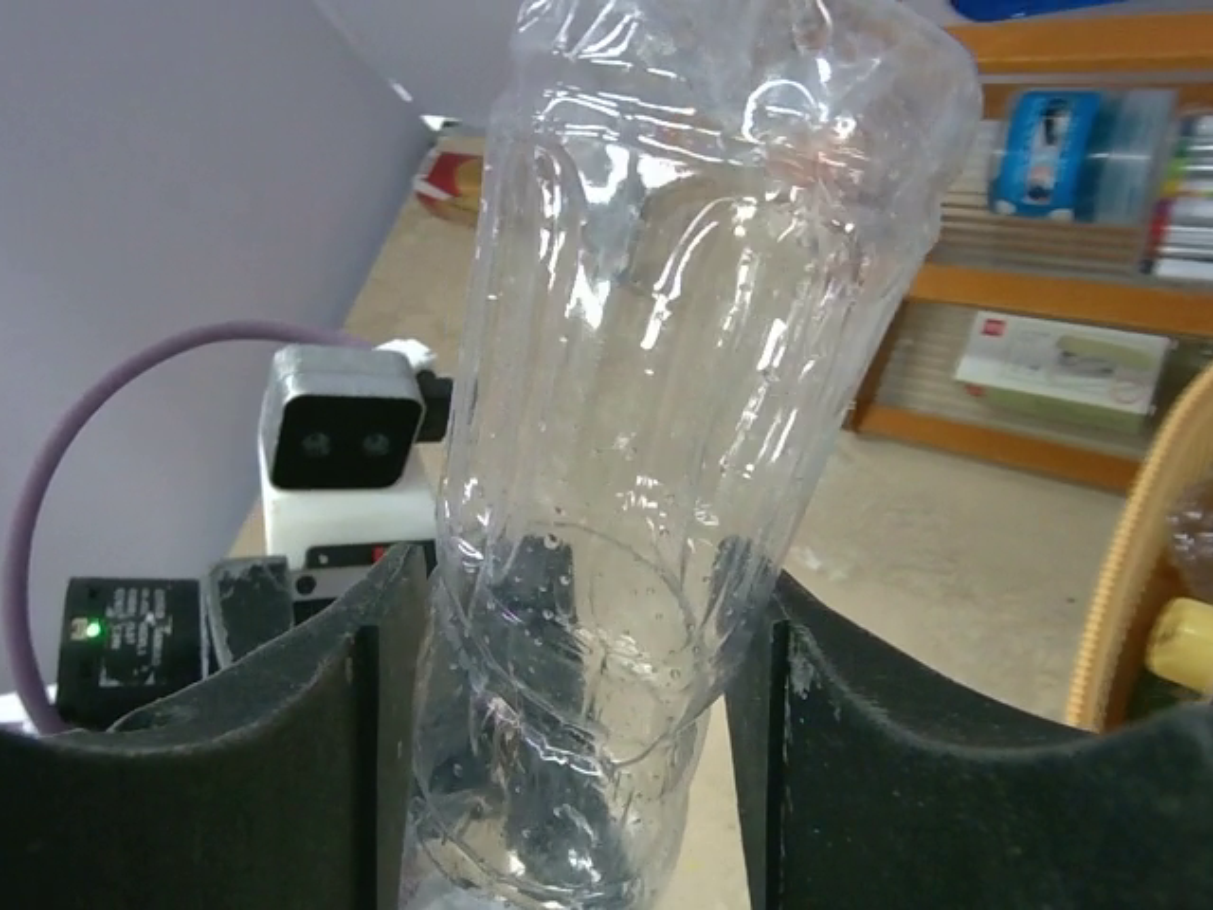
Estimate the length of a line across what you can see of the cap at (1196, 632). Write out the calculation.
True size: about 2.9 cm
Endpoints: (1177, 681), (1208, 604)
Size in pixels = sqrt((1208 - 1177)^2 + (681 - 604)^2) = 83 px
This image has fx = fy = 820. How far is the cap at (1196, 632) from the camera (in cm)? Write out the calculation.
Distance = focal length * true size / size in pixels = 820 * 2.9 / 83 = 28.7 cm
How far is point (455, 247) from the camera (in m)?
0.914
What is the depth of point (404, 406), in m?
0.248
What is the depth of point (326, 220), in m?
0.965
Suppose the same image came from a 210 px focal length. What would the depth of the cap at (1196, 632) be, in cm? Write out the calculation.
Distance = focal length * true size / size in pixels = 210 * 2.9 / 83 = 7.3 cm
